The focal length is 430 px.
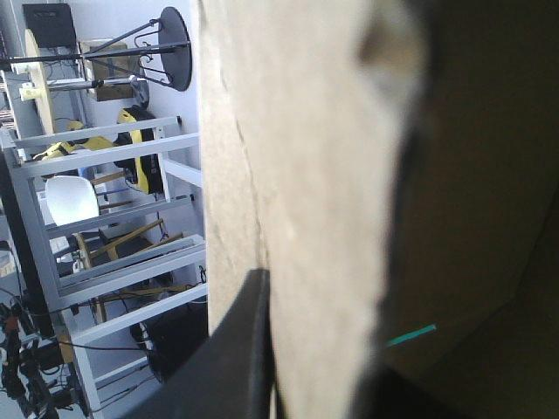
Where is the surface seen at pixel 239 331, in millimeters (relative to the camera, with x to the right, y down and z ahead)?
(-7, 28, 85)

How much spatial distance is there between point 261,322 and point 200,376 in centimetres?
2.1

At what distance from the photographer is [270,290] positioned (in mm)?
101

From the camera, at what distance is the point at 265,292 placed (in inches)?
3.94

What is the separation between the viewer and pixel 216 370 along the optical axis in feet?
0.23

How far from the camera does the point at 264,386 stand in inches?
2.71

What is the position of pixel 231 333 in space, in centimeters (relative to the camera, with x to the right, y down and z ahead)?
(-0.8, 2.8, 8.4)

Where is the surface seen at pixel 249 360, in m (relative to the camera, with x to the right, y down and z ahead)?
(-0.005, 0.030, 0.074)

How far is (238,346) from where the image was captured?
0.260ft

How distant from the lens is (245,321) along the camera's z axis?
8.8 cm

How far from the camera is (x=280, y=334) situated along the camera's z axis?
86 millimetres

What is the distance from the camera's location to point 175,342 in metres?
2.55

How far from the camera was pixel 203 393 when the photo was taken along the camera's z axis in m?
0.07
